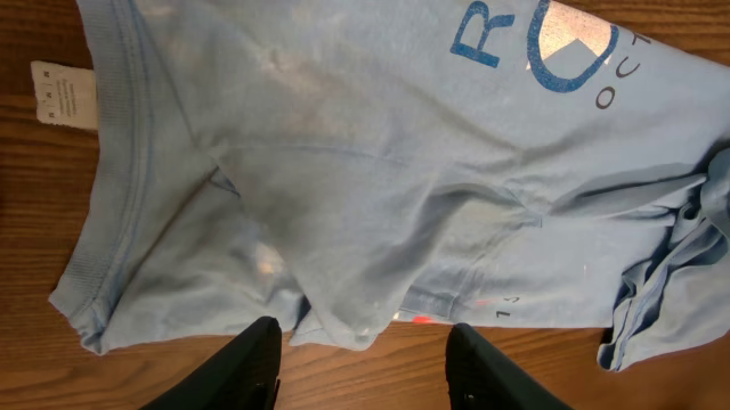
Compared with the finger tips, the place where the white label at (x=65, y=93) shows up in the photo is higher.
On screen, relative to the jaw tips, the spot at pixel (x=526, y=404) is lower.
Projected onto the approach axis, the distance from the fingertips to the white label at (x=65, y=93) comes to 10 cm.
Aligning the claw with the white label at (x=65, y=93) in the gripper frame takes 13 cm to the left and 5 cm up.
